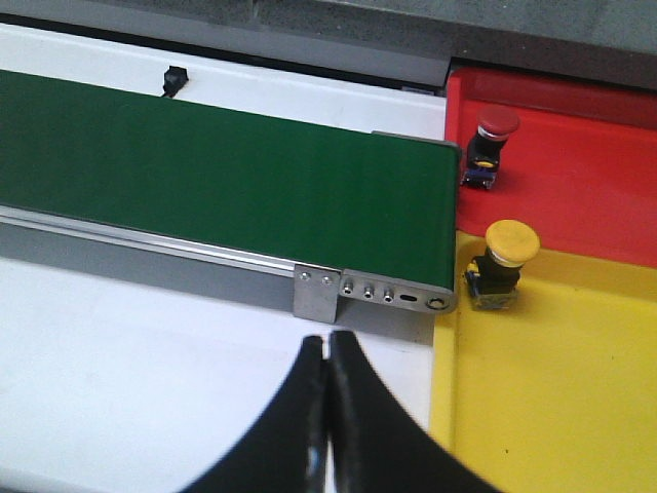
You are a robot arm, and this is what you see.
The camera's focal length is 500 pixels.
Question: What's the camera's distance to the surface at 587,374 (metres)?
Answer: It's roughly 0.38 metres from the lens.

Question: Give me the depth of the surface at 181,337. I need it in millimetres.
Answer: That's 384 millimetres.

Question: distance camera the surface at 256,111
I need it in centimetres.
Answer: The surface at 256,111 sits about 56 centimetres away.

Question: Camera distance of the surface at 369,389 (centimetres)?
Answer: Approximately 9 centimetres.

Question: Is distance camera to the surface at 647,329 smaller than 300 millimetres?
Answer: no

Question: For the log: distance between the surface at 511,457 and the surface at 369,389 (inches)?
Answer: It's about 12 inches.

